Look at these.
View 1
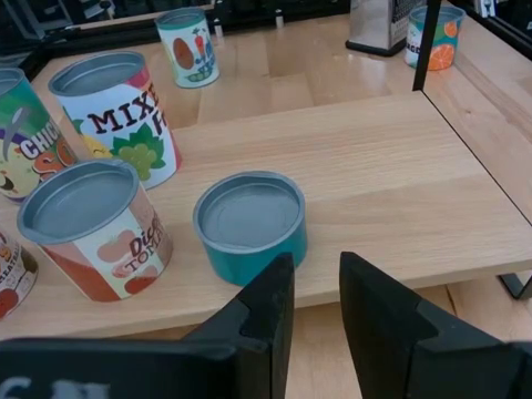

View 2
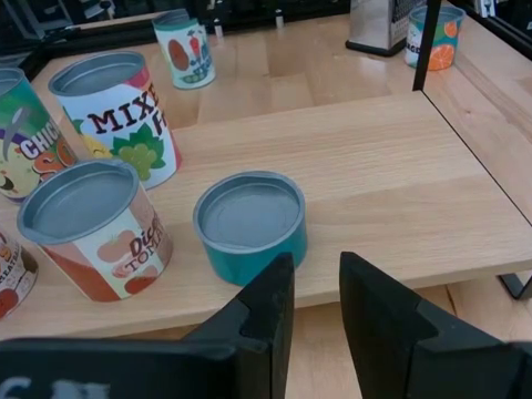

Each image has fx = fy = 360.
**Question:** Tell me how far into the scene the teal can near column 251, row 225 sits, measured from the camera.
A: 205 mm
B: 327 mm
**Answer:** A

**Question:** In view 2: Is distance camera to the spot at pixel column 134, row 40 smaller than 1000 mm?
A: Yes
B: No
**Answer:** A

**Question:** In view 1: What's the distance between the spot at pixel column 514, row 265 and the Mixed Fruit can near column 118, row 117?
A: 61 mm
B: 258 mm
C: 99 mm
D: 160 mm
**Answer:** B

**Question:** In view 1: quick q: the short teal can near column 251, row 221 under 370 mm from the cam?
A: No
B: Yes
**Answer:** B

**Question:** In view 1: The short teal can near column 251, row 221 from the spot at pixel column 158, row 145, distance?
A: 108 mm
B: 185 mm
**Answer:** A

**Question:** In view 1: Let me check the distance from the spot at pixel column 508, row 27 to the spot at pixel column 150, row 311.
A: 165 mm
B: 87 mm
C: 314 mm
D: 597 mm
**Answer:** D

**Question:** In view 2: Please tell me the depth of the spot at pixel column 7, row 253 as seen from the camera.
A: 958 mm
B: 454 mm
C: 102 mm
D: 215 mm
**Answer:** D

